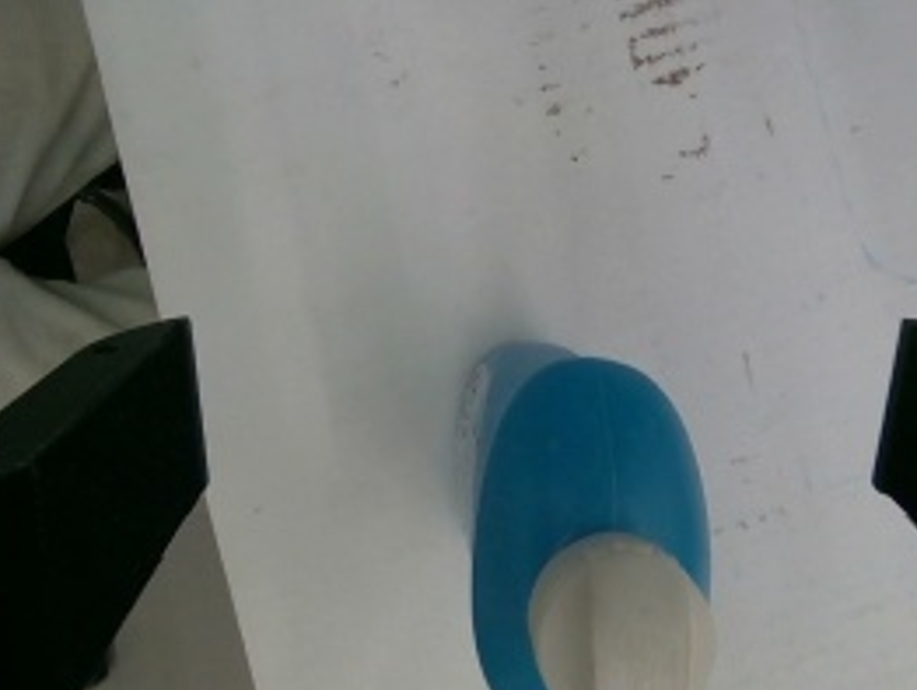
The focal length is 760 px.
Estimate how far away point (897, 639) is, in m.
0.33
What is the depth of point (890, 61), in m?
0.34
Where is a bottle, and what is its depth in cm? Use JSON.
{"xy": [596, 642], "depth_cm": 13.1}
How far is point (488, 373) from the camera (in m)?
0.30
